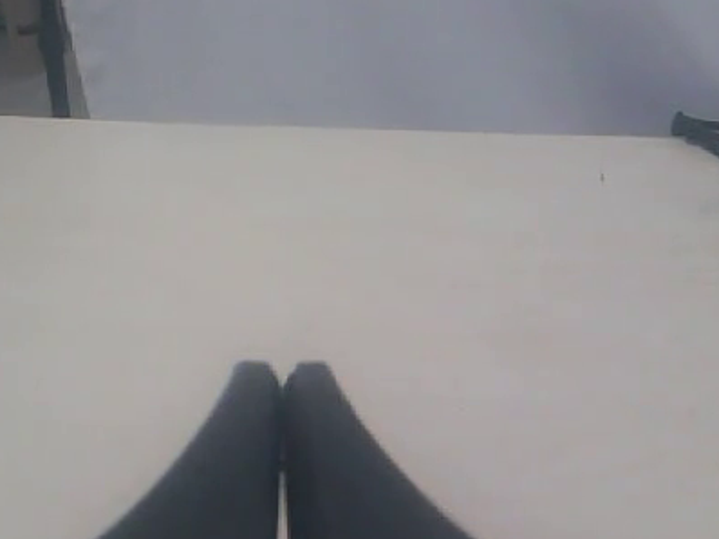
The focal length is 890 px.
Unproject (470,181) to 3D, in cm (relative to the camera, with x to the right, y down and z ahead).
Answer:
(7.6, -6.0, 61.2)

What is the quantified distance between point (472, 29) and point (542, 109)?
0.101 metres

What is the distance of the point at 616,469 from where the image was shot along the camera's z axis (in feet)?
1.253

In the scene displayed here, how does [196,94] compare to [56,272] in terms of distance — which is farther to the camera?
[196,94]

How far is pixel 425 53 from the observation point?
2.632ft

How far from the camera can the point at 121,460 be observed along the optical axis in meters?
0.387

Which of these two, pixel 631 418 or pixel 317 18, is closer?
pixel 631 418

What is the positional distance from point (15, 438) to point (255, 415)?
0.336m

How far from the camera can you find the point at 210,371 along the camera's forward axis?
43.7cm

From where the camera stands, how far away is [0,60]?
2.849 metres

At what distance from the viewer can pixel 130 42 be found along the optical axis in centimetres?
81.0

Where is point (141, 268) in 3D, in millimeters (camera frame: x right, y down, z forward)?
(-129, 0, 518)

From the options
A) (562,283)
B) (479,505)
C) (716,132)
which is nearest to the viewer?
(479,505)

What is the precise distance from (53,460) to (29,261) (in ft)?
0.582

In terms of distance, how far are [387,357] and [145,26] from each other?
0.493m

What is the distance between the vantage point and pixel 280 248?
53.7cm

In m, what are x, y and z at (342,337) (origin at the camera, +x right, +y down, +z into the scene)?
(-0.009, 0.035, 0.459)

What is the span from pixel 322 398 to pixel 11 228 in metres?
0.501

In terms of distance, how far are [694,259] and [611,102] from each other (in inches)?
12.62

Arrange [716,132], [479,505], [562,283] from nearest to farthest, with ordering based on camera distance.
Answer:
[479,505]
[562,283]
[716,132]

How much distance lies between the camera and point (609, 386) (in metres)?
0.426

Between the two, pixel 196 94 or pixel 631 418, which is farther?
pixel 196 94

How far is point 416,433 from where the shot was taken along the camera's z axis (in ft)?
1.309
